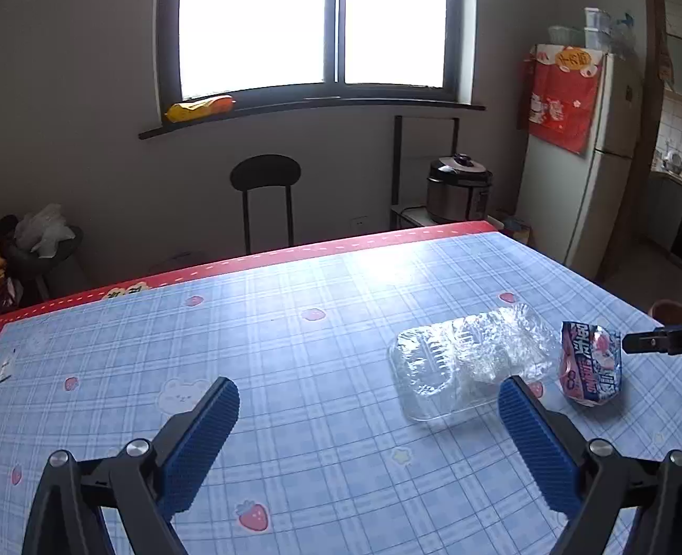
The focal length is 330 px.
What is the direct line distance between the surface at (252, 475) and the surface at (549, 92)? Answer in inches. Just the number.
74.1
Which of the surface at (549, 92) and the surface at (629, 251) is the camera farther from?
surface at (629, 251)
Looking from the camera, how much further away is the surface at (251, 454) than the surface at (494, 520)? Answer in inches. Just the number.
2.7
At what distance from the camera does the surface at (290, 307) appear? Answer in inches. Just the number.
16.7
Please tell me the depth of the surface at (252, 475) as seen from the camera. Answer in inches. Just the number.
9.2
